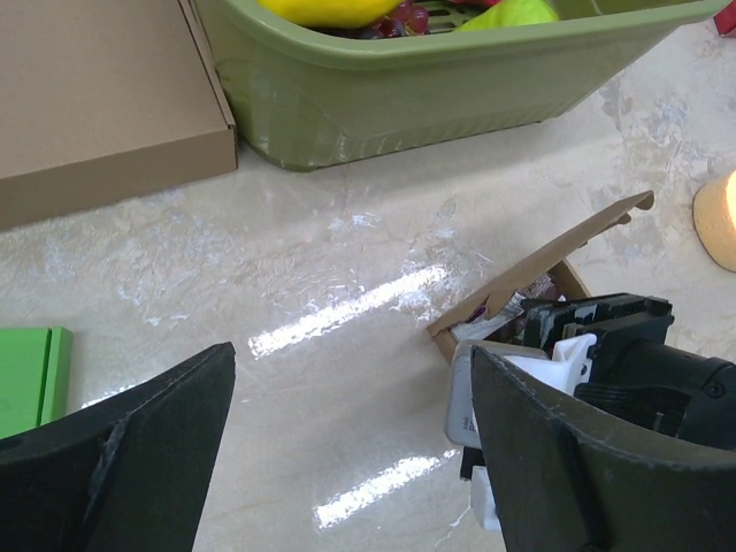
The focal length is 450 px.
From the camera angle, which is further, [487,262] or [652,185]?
[652,185]

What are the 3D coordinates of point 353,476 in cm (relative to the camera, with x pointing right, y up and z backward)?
(-1.6, -14.1, -31.9)

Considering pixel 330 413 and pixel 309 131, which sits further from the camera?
pixel 330 413

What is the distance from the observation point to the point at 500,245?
0.400m

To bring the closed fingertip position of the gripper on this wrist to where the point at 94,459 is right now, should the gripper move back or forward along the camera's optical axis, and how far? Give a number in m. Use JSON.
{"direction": "back", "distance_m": 0.075}

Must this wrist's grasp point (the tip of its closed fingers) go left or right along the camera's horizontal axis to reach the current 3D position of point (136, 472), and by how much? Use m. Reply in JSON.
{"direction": "left", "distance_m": 0.038}

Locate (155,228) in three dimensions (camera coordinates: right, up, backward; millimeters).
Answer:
(-160, 37, -325)

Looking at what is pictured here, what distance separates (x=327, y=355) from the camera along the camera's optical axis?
335mm

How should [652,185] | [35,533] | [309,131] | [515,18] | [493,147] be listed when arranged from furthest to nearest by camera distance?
1. [652,185]
2. [493,147]
3. [515,18]
4. [309,131]
5. [35,533]

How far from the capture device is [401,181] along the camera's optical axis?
389 mm

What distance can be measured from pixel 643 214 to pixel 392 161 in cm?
26.9

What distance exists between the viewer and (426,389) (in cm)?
34.9

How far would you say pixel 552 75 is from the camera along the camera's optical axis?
0.318 metres

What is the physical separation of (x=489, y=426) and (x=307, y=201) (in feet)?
0.896

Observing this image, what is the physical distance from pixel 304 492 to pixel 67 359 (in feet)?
0.584

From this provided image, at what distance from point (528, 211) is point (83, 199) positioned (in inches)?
14.16

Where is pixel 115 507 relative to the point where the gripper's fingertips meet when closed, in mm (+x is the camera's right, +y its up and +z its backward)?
(-38, -16, 69)

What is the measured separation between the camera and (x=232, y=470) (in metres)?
0.300

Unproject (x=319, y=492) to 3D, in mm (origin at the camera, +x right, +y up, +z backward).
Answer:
(-39, -148, -310)

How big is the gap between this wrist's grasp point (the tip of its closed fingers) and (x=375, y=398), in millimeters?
200

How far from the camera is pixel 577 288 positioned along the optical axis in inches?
14.99

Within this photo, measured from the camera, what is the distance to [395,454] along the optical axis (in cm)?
33.0

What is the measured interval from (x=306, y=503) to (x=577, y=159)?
39.9 cm

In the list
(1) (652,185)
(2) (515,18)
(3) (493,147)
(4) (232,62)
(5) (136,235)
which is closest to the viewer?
(4) (232,62)

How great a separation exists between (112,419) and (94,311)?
10.16 inches

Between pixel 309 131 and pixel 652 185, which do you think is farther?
pixel 652 185

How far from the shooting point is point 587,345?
0.209 m
